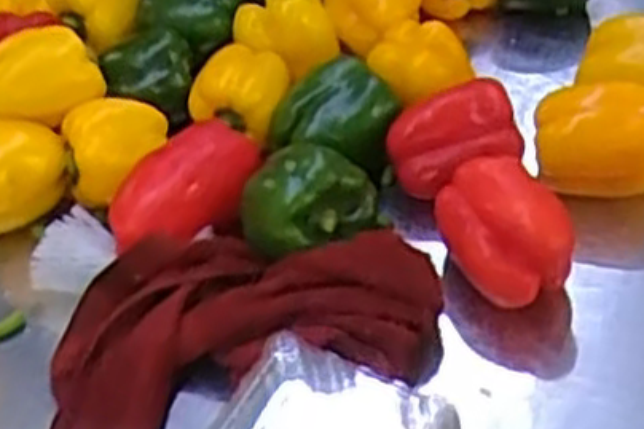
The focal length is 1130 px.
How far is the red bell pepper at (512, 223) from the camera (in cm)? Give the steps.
Edge pixels: (459, 165), (537, 298)
Physical span ≈ 9.9 cm
Apparent span = √((537 - 459)² + (298 - 165)²) = 154 px
Distance = focal length · physical span / apparent span = 1130 · 9.9 / 154 = 72.6 cm
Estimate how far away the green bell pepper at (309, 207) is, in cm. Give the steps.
Edge pixels: (241, 199), (378, 199)
Physical span ≈ 8.9 cm
Apparent span = 378 - 241 = 137 px
Distance = focal length · physical span / apparent span = 1130 · 8.9 / 137 = 73.4 cm
